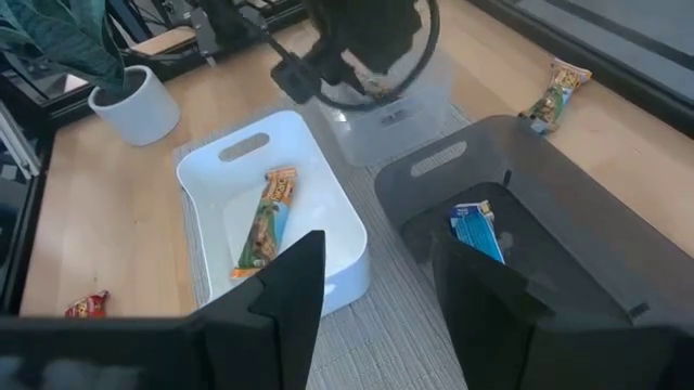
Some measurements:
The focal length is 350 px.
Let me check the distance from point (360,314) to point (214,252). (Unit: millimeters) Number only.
148
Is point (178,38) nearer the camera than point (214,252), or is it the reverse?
point (214,252)
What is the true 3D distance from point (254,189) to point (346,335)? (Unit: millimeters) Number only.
202
